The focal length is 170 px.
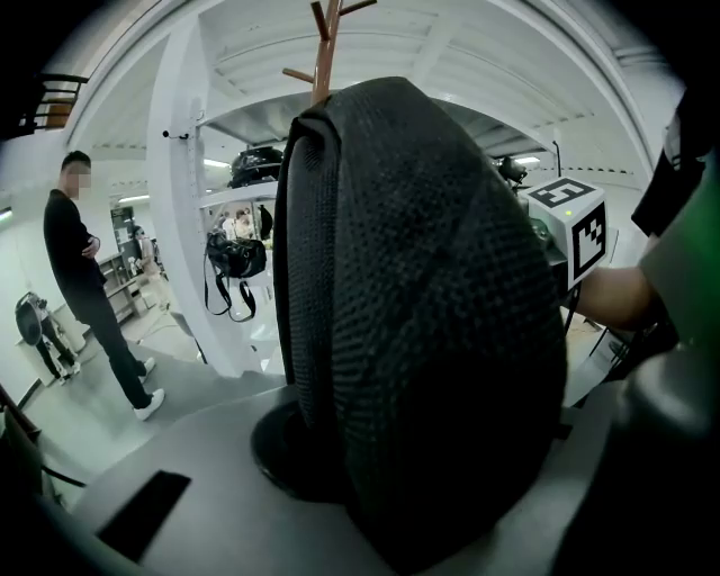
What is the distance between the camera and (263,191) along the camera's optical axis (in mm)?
612

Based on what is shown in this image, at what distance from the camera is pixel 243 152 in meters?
0.600

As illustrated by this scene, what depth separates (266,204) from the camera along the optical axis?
1177 millimetres

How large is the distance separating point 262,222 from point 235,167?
0.656m

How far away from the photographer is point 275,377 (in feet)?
3.602

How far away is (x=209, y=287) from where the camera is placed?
0.742 m

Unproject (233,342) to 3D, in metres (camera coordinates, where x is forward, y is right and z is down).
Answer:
(0.939, -0.838, 0.354)

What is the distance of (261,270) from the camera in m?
0.846

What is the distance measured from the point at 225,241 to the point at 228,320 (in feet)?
1.652

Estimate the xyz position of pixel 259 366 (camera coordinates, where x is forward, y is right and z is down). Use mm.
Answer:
(1146, -792, 605)

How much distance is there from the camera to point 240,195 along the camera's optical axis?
2.002ft

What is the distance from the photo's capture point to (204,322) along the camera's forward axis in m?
0.768

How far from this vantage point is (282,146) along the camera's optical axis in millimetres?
982

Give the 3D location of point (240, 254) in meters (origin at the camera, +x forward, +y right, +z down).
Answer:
(0.710, -0.580, -0.165)
